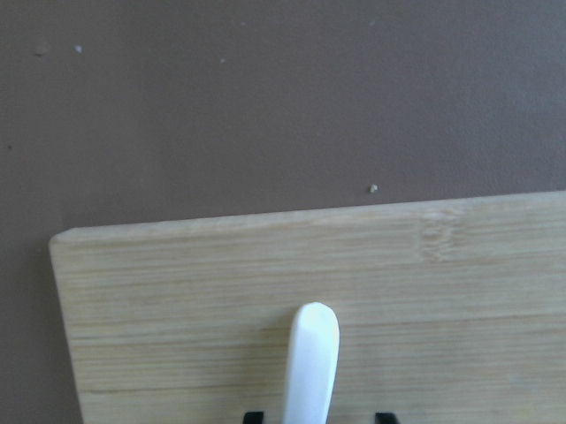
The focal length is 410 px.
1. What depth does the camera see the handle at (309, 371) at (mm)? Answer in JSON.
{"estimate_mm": 138}
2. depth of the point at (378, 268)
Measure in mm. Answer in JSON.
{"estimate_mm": 147}
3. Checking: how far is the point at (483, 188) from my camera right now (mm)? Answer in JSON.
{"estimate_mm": 156}
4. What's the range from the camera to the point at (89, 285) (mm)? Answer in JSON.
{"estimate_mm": 155}
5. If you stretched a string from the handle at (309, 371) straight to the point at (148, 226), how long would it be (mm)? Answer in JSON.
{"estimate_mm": 79}
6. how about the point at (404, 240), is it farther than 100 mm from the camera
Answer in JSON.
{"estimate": true}
